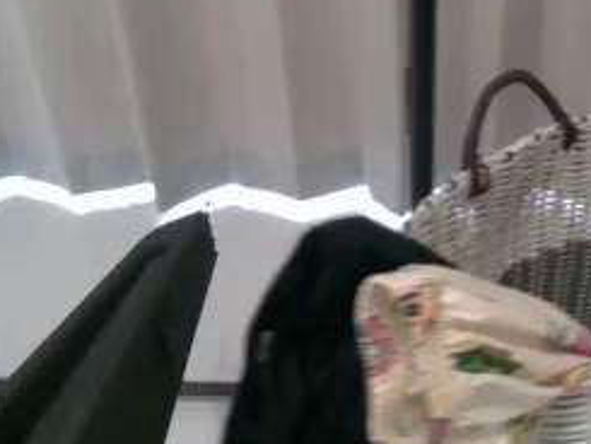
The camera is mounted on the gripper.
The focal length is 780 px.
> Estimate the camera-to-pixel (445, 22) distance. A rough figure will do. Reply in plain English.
About 4 ft.
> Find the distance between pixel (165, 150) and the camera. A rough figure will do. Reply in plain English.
Approximately 5 ft.
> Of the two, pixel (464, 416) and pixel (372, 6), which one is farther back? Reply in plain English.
Pixel (372, 6) is more distant.
